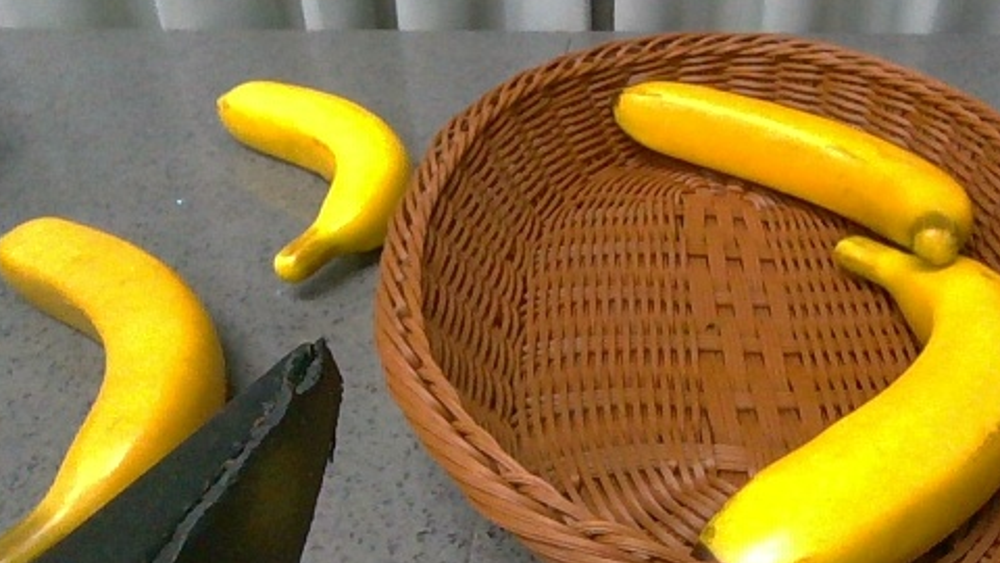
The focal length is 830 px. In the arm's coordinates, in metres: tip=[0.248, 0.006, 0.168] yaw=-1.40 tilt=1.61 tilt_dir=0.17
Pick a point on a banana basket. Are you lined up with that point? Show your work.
Banana basket: at (417, 295)
Spot straight below the gripper: below the image
Gap right in the image ≈ -0.064 m
Gap up in the image ≈ 0.137 m
Image right, in the arm's axes = (cos(yaw), sin(yaw)) = (cos(-1.40), sin(-1.40)) = (0.170, -0.985)
Image up, in the arm's axes = (-sin(yaw), cos(yaw)) = (0.985, 0.170)
Move = gap right * image right + gap up * image up = -0.064 * (0.170, -0.985) + 0.137 * (0.985, 0.170) = (0.124, 0.086) m
Target = tip + move = (0.248, 0.006) + (0.124, 0.086) = (0.372, 0.092) m
Length of the move = sqrt(0.124^2 + 0.086^2) = 0.151 m
Lined up (within 0.02 m)? 0.151 >= 0.02, so no
